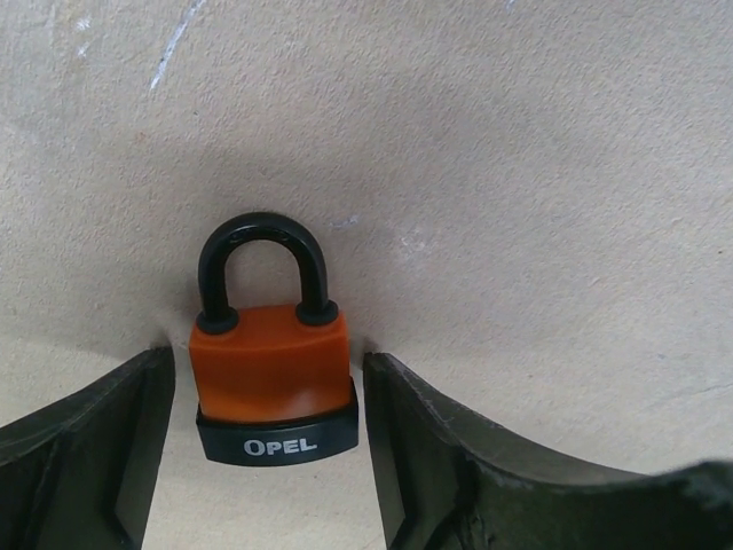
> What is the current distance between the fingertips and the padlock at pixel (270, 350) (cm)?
approx. 2.4 centimetres
